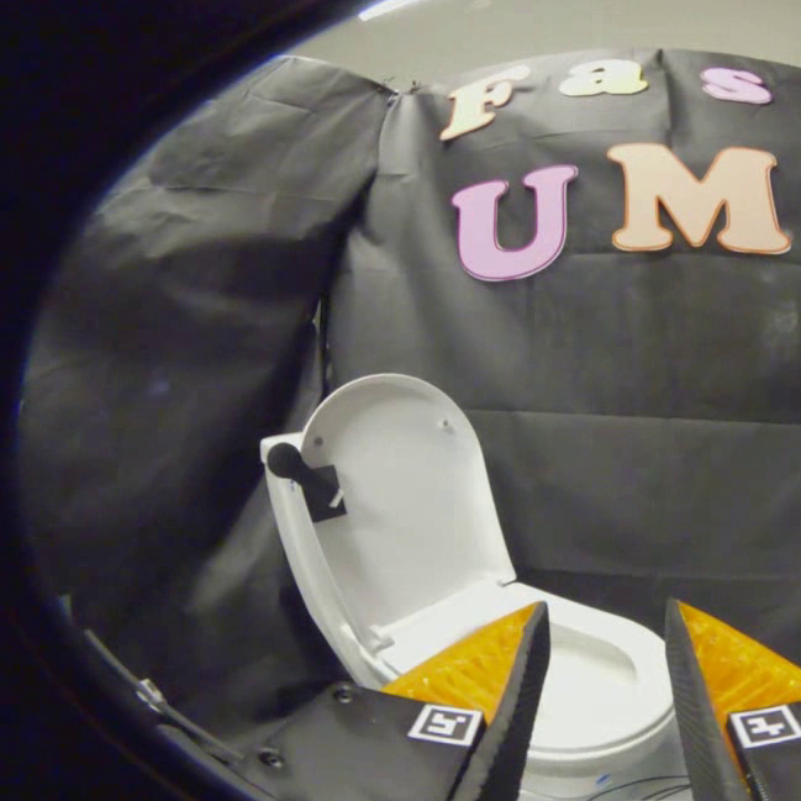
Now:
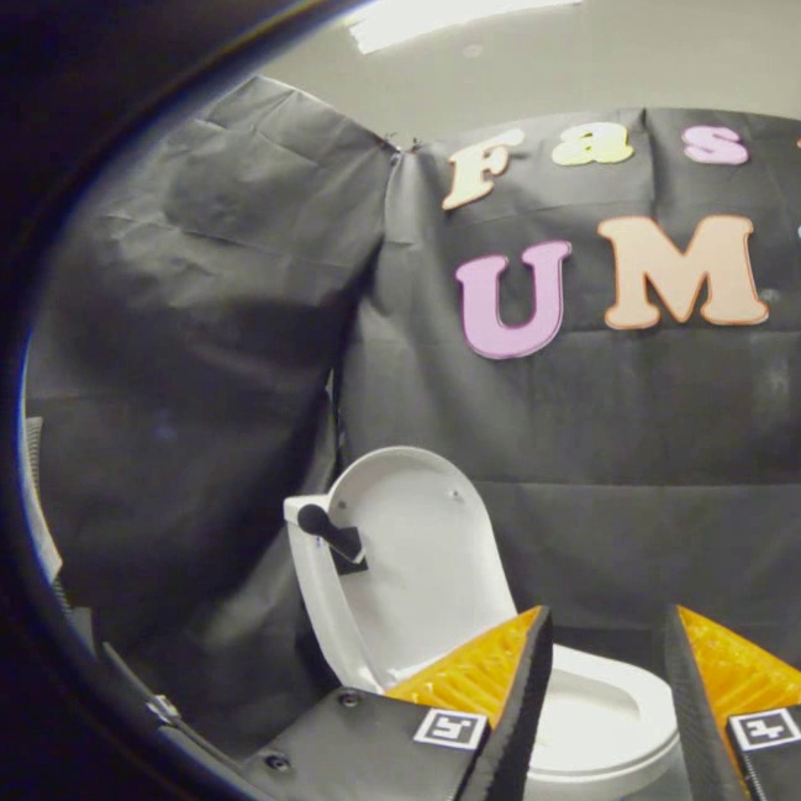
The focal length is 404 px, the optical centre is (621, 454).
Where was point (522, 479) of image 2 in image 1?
[518, 407]
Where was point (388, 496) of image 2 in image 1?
[370, 429]
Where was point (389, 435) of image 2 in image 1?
[376, 364]
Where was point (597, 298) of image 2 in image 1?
[604, 220]
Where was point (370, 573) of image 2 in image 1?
[350, 518]
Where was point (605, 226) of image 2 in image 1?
[615, 151]
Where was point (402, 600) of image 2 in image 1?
[385, 546]
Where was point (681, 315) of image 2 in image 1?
[696, 240]
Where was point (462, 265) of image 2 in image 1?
[459, 191]
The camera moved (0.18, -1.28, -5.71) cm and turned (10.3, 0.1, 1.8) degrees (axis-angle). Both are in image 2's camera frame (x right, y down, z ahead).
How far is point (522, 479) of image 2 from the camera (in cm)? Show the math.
In image 1: (518, 407)
Lens distortion: too large to triangulate
Depth: about 89.5 cm
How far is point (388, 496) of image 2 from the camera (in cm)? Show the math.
In image 1: (370, 429)
Lens distortion: too large to triangulate
Depth: about 53.5 cm
